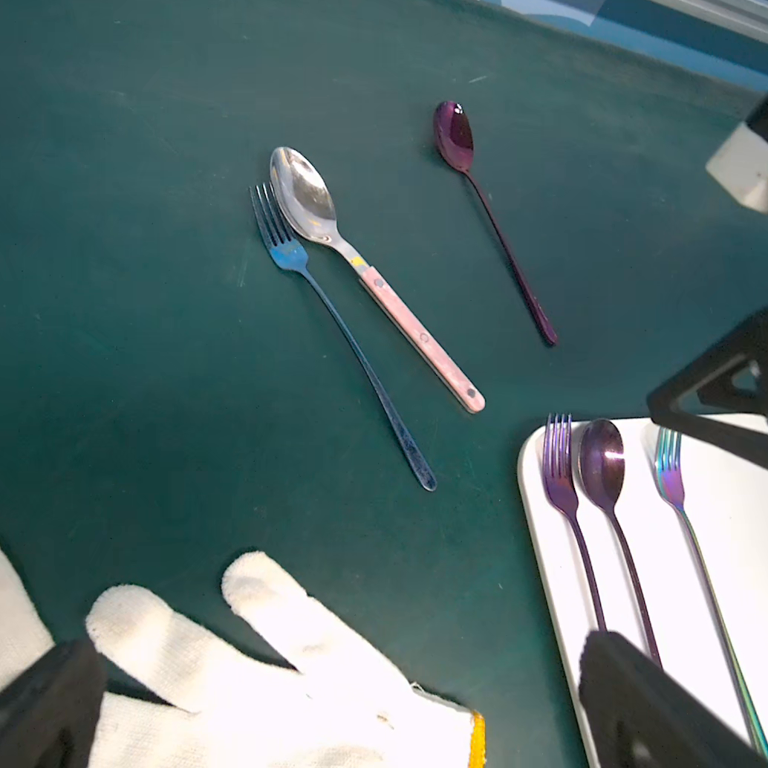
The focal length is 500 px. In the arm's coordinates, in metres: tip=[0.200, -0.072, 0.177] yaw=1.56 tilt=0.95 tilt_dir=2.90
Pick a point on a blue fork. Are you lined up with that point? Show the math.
Blue fork: pixel (284, 246)
Going straight down, the gripper lands at: (236, 615)
Error right in the image: about 0.013 m
Error up in the image: about 0.200 m
Image right, in the arm's axes = (cos(yaw), sin(yaw)) = (cos(1.56), sin(1.56)) = (0.011, 1.000)
Image up, in the arm's axes = (-sin(yaw), cos(yaw)) = (-1.000, 0.011)
Move = error right * image right + error up * image up = 0.013 * (0.011, 1.000) + 0.200 * (-1.000, 0.011) = (-0.200, 0.015) m
New position = tip + move = (0.200, -0.072) + (-0.200, 0.015) = (0.000, -0.057) m
Distance to move = sqrt((-0.200)^2 + 0.015^2) = 0.201 m
Lined up (within 0.02 m)? 0.201 >= 0.02, so no
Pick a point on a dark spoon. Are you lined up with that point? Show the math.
Dark spoon: pixel (451, 122)
Going straight down, the gripper lands at: (236, 615)
Error right in the image: about 0.139 m
Error up in the image: about 0.330 m
Image right, in the arm's axes = (cos(yaw), sin(yaw)) = (cos(1.56), sin(1.56)) = (0.011, 1.000)
Image up, in the arm's axes = (-sin(yaw), cos(yaw)) = (-1.000, 0.011)
Move = error right * image right + error up * image up = 0.139 * (0.011, 1.000) + 0.330 * (-1.000, 0.011) = (-0.328, 0.143) m
New position = tip + move = (0.200, -0.072) + (-0.328, 0.143) = (-0.128, 0.071) m
Distance to move = sqrt((-0.328)^2 + 0.143^2) = 0.358 m
Lined up (within 0.02 m)? 0.358 >= 0.02, so no
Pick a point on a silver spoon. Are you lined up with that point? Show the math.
Silver spoon: pixel (298, 187)
Going straight down, the gripper lands at: (236, 615)
Error right in the image: about 0.017 m
Error up in the image: about 0.233 m
Image right, in the arm's axes = (cos(yaw), sin(yaw)) = (cos(1.56), sin(1.56)) = (0.011, 1.000)
Image up, in the arm's axes = (-sin(yaw), cos(yaw)) = (-1.000, 0.011)
Move = error right * image right + error up * image up = 0.017 * (0.011, 1.000) + 0.233 * (-1.000, 0.011) = (-0.233, 0.020) m
New position = tip + move = (0.200, -0.072) + (-0.233, 0.020) = (-0.033, -0.052) m
Distance to move = sqrt((-0.233)^2 + 0.020^2) = 0.234 m
Lined up (within 0.02 m)? 0.234 >= 0.02, so no
